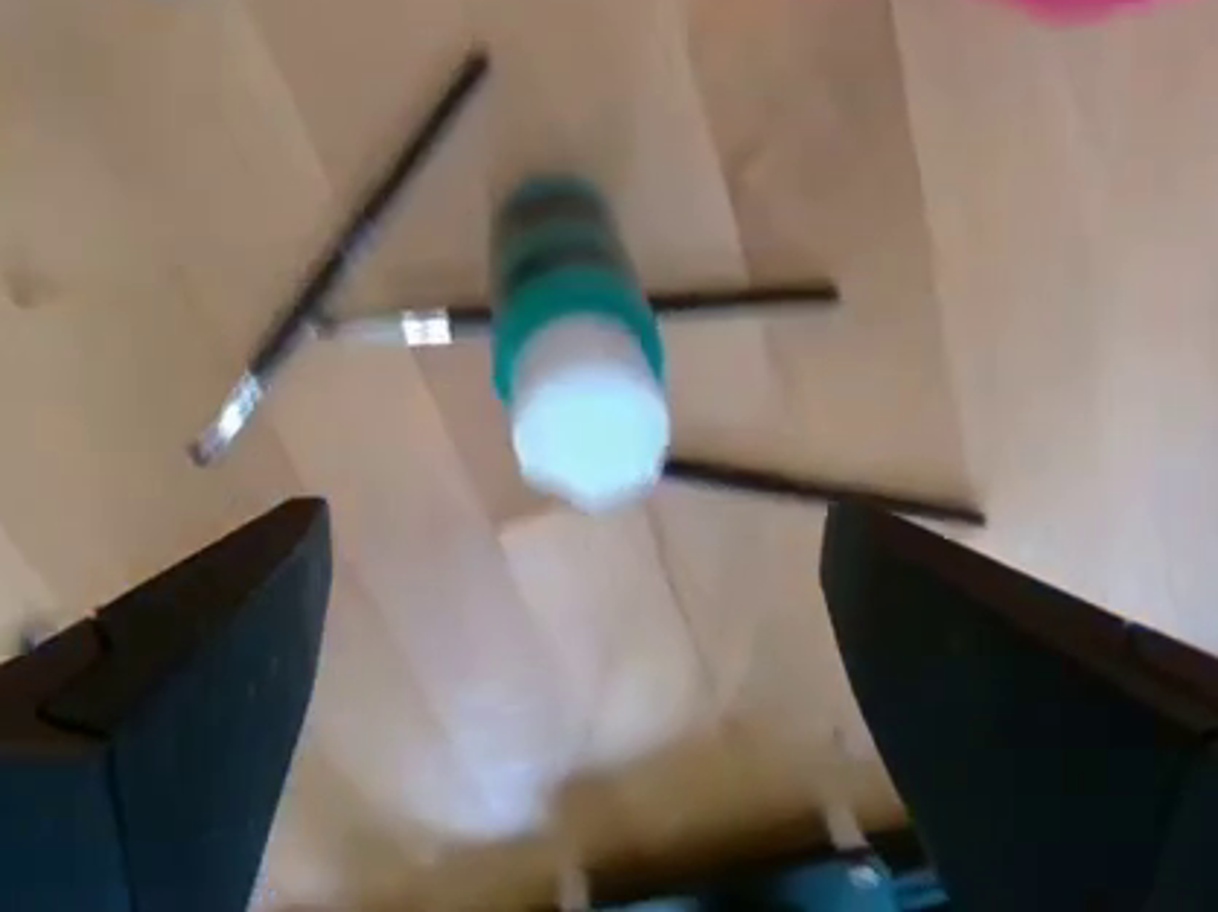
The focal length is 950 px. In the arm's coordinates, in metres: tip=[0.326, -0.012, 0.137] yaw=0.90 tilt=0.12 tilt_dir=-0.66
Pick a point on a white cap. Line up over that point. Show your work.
White cap: at (590, 412)
Going straight down, the gripper lands at: (553, 289)
Gap right in the image ≈ 0.006 m
Gap up in the image ≈ -0.012 m
Image right, in the arm's axes = (cos(yaw), sin(yaw)) = (cos(0.90), sin(0.90)) = (0.622, 0.783)
Image up, in the arm's axes = (-sin(yaw), cos(yaw)) = (-0.783, 0.622)
Move = gap right * image right + gap up * image up = 0.006 * (0.622, 0.783) + (-0.012) * (-0.783, 0.622) = (0.013, -0.003) m
Target = tip + move = (0.326, -0.012) + (0.013, -0.003) = (0.339, -0.015) m
Distance to move = sqrt(0.013^2 + (-0.003)^2) = 0.013 m
Lined up to begin with (within 0.02 m)? 0.013 < 0.02, so yes
